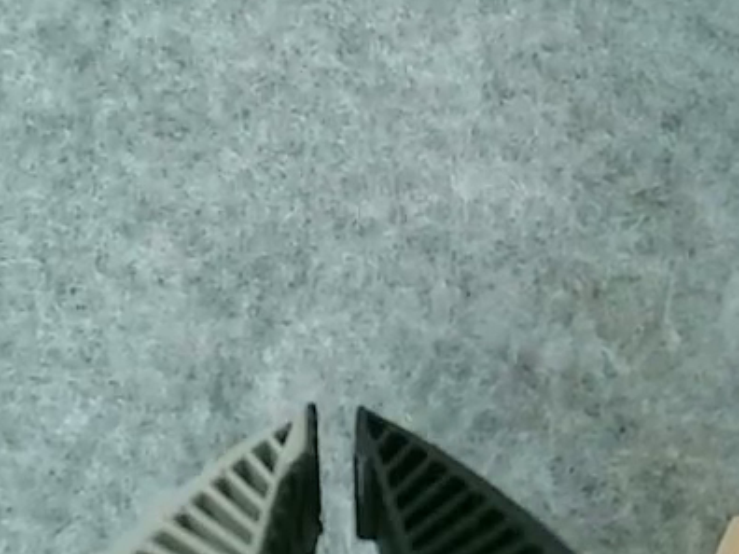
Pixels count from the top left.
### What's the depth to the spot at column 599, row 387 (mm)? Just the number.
183

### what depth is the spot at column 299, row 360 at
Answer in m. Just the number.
0.177

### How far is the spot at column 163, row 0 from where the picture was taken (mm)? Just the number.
187

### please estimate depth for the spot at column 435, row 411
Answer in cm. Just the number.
17.9

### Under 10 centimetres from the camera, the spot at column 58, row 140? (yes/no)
No

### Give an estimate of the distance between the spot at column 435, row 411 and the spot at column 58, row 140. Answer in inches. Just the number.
3.8

